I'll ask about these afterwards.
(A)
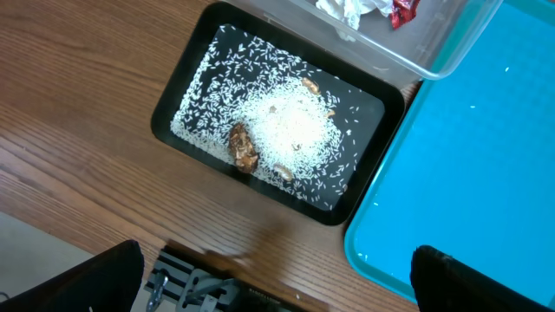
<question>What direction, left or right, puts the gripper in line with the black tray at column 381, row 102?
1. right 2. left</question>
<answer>1. right</answer>
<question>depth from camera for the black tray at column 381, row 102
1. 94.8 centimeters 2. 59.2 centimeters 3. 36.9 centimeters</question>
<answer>3. 36.9 centimeters</answer>
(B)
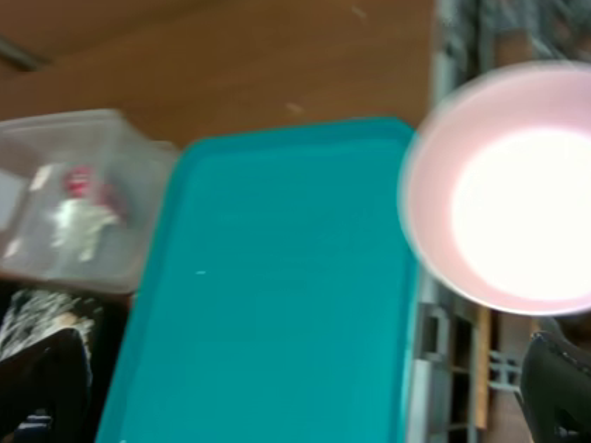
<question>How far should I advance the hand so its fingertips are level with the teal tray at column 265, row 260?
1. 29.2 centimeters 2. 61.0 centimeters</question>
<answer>1. 29.2 centimeters</answer>
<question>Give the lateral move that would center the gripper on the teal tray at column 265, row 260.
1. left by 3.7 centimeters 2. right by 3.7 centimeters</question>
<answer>1. left by 3.7 centimeters</answer>
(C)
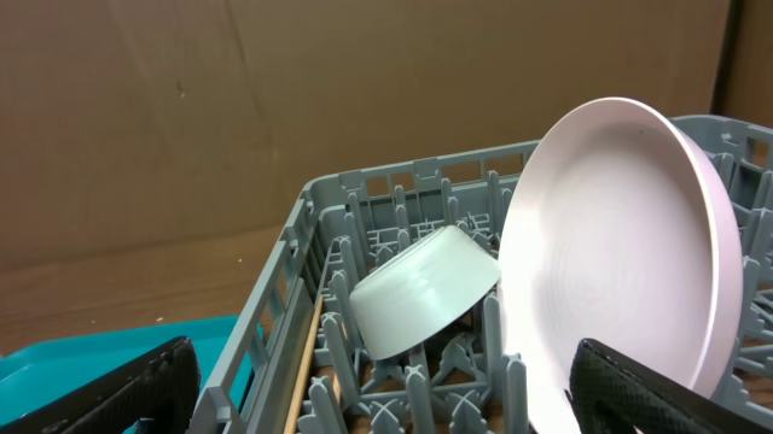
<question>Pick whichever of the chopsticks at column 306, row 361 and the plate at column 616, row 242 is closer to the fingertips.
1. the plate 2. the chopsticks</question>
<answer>1. the plate</answer>
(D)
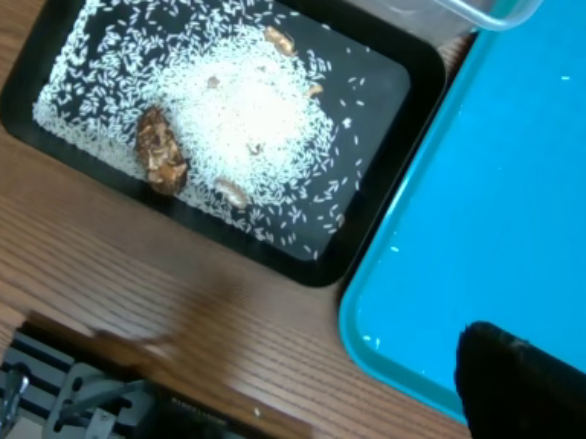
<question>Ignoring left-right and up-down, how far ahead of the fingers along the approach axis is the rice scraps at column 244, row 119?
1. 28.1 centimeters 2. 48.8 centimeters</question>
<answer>1. 28.1 centimeters</answer>
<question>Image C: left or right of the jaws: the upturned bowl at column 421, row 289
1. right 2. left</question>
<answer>1. right</answer>
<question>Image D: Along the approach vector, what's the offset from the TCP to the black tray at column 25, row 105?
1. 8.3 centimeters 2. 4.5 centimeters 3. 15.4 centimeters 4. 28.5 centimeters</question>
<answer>4. 28.5 centimeters</answer>
